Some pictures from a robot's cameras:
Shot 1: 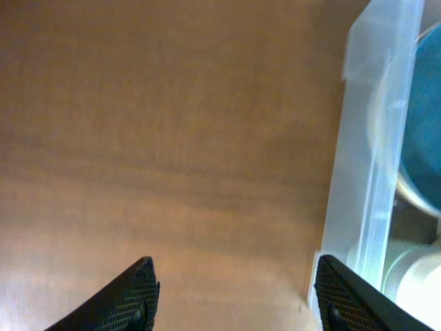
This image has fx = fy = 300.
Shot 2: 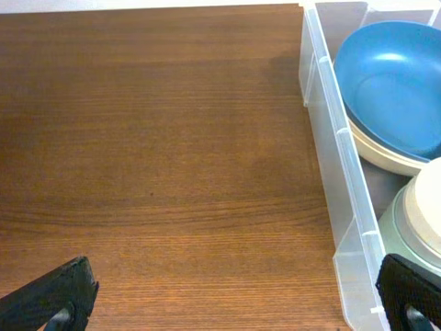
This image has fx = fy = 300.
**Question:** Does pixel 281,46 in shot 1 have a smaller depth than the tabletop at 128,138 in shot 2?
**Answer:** Yes.

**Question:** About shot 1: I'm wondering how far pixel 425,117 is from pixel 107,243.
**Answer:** ~376 millimetres.

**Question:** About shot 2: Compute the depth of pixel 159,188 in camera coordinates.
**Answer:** ~358 millimetres.

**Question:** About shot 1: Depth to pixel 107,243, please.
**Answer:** ~322 millimetres.

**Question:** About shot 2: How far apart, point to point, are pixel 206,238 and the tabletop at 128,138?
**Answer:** ~173 millimetres.

